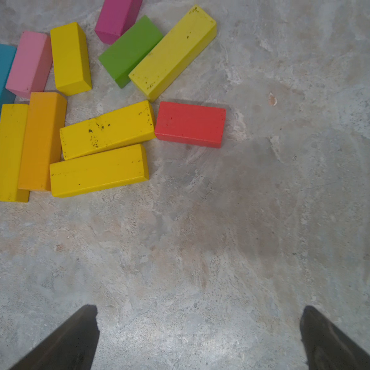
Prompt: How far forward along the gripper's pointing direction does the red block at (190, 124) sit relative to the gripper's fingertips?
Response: 5.1 inches or so.

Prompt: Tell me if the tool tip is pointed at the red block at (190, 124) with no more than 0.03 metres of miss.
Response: No

